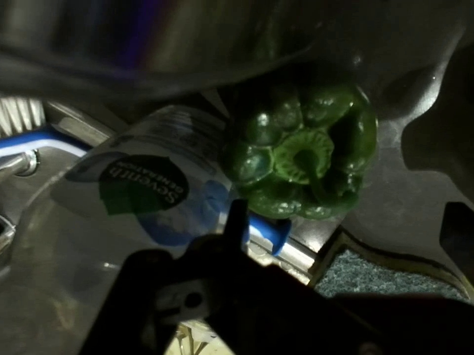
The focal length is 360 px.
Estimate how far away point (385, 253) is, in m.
0.293
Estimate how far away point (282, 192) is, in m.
0.184
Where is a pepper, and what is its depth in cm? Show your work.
Location: (298, 151)
Edge pixels: (228, 142), (376, 143)
Size in pixels = √((376 − 228)² + (143 − 142)²) = 148 px
Actual size ≈ 7.1 cm
Distance from the camera = focal length × actual size / size in pixels = 360 × 7.1 / 148 = 17.3 cm
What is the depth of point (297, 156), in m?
0.175
